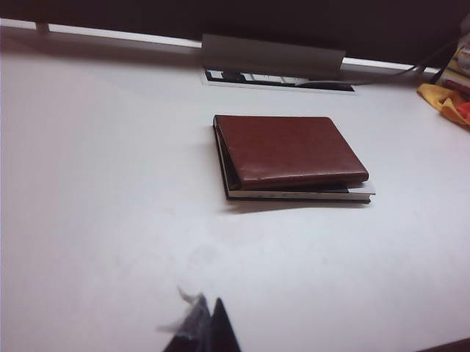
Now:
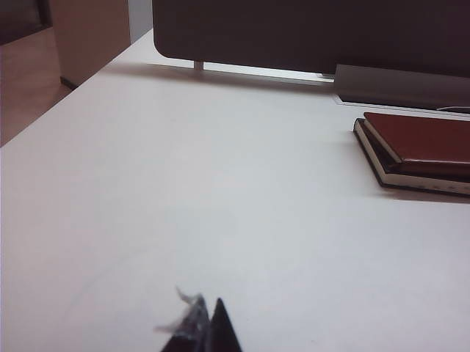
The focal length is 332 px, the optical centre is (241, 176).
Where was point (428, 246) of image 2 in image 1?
[254, 264]
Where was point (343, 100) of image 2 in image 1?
[208, 79]
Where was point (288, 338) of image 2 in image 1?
out of view
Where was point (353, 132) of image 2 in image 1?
[213, 128]
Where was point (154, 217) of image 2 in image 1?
out of view
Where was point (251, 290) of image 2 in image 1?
out of view
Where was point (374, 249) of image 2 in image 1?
[210, 278]
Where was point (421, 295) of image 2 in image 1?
[240, 319]
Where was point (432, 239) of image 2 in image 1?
[259, 255]
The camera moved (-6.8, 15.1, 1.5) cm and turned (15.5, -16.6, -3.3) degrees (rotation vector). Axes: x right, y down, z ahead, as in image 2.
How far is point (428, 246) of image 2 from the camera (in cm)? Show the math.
Match in image 1: (254, 264)
Lens distortion: small
Without the rotation = (254, 264) rotated by (-15.5, 16.6, 3.3) degrees = (354, 384)
Disparity in y = 384 - 246 = 138 px
Pixels from centre = 384 - 176 = 208 px
Depth = (focal length · move down - pixels from centre · move ahead) / disparity = (332 · 15.1 - 208 · 1.5) / 138 = (5013.2 - 312) / 138 = 4701.2 / 138 = 34.1 cm
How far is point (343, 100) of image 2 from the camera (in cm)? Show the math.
Match in image 1: (208, 79)
Lens distortion: small
Without the rotation = (208, 79) rotated by (-15.5, 16.6, 3.3) degrees = (308, 172)
Disparity in y = 172 - 100 = 72 px
Pixels from centre = 172 - 176 = -4 px
Depth = (focal length · move down - pixels from centre · move ahead) / disparity = (332 · 15.1 - (-4) · 1.5) / 72 = (5013.2 - (-6)) / 72 = 5019.2 / 72 = 69.7 cm
